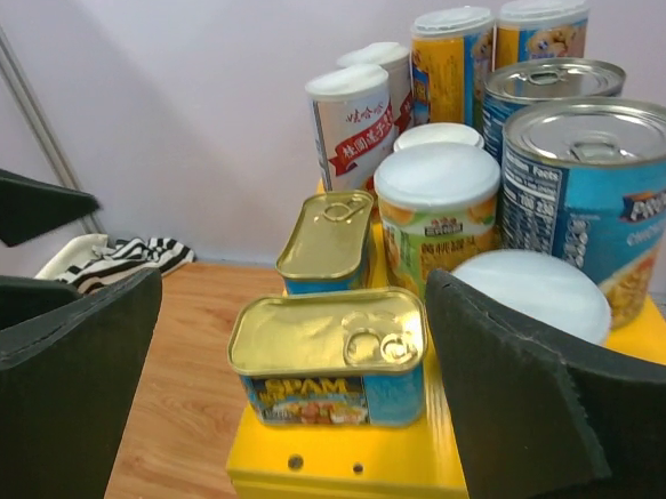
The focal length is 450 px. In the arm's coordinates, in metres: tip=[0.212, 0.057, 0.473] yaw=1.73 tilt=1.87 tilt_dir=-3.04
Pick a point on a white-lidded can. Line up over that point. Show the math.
White-lidded can: pixel (351, 98)
Going straight down, the gripper lands at: (341, 474)
Offset right in the picture ≈ 0.036 m
Offset up in the picture ≈ 0.209 m
Picture right, in the arm's axes = (cos(yaw), sin(yaw)) = (cos(1.73), sin(1.73)) = (-0.159, 0.987)
Picture up, in the arm's axes = (-sin(yaw), cos(yaw)) = (-0.987, -0.159)
Move = offset right × picture right + offset up × picture up = 0.036 × (-0.159, 0.987) + 0.209 × (-0.987, -0.159) = (-0.212, 0.002) m
Target = tip + move = (0.212, 0.057) + (-0.212, 0.002) = (0.000, 0.059) m
Length of the move = √((-0.212)² + 0.002²) = 0.212 m
Lined up before moving (within 0.02 m)? 0.212 ≥ 0.02, so no
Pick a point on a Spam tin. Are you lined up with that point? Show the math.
Spam tin: pixel (320, 359)
Going straight down, the gripper lands at: (341, 474)
Offset right in the picture ≈ -0.001 m
Offset up in the picture ≈ 0.030 m
Picture right, in the arm's axes = (cos(yaw), sin(yaw)) = (cos(1.73), sin(1.73)) = (-0.159, 0.987)
Picture up, in the arm's axes = (-sin(yaw), cos(yaw)) = (-0.987, -0.159)
Move = offset right × picture right + offset up × picture up = -0.001 × (-0.159, 0.987) + 0.030 × (-0.987, -0.159) = (-0.029, -0.006) m
Target = tip + move = (0.212, 0.057) + (-0.029, -0.006) = (0.183, 0.051) m
Length of the move = √((-0.029)² + (-0.006)²) = 0.030 m
Lined up (within 0.02 m)? 0.030 ≥ 0.02, so no
